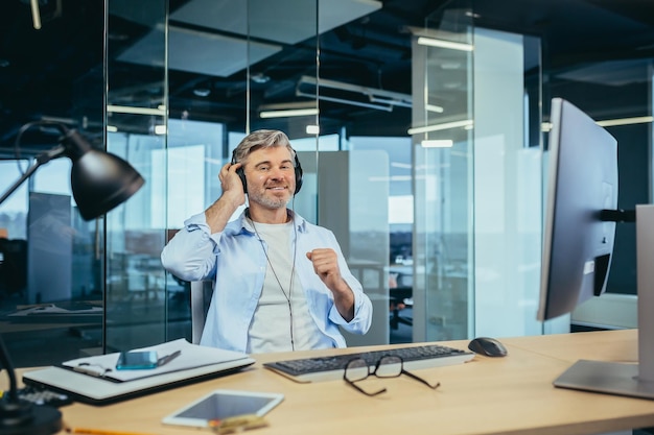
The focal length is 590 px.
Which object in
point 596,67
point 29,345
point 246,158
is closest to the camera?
point 246,158

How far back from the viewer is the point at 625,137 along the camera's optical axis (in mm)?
6188

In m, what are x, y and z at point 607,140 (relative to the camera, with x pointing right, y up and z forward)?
(0.67, 0.18, 1.39)

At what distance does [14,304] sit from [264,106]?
1.94 m

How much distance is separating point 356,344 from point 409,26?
295 centimetres

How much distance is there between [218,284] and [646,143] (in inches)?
218

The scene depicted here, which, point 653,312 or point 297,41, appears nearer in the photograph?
point 653,312

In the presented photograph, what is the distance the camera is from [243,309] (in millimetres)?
2004

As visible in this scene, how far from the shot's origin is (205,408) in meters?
1.04

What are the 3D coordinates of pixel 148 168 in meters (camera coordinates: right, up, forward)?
(-0.94, 0.26, 3.07)

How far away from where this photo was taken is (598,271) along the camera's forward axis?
1.41 meters

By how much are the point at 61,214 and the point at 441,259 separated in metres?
2.83

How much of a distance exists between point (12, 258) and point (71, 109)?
75 centimetres

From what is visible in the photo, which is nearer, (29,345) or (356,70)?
(29,345)

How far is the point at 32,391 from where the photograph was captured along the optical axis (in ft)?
3.60

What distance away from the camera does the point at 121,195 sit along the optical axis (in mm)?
1020

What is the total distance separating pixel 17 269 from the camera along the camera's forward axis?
273 cm

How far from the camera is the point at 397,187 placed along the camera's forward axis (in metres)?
7.05

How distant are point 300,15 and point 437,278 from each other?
2207 millimetres

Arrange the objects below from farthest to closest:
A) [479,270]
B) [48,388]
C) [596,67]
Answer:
[596,67], [479,270], [48,388]

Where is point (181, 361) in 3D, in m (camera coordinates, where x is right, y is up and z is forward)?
(-0.33, -0.32, 1.31)

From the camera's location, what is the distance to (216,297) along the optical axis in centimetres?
202
